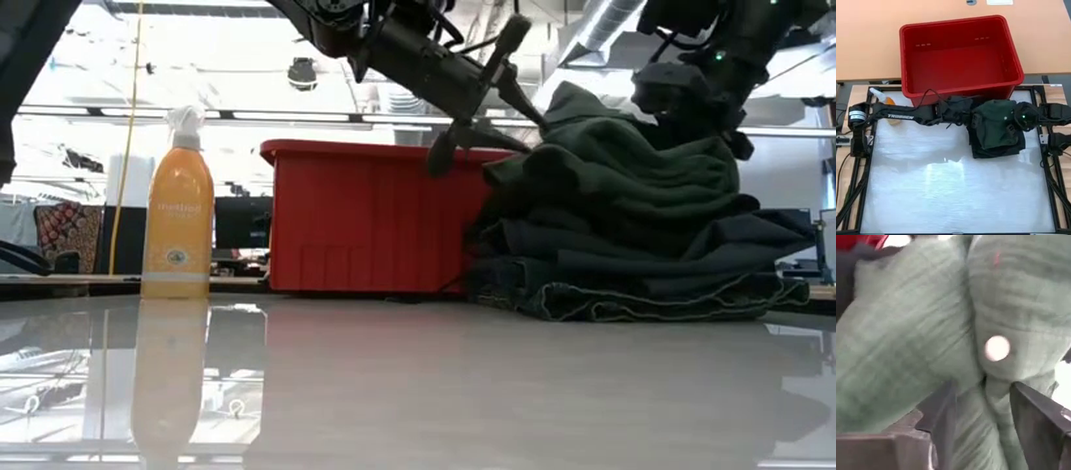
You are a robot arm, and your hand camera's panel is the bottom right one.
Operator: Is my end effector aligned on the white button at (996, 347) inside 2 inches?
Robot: yes
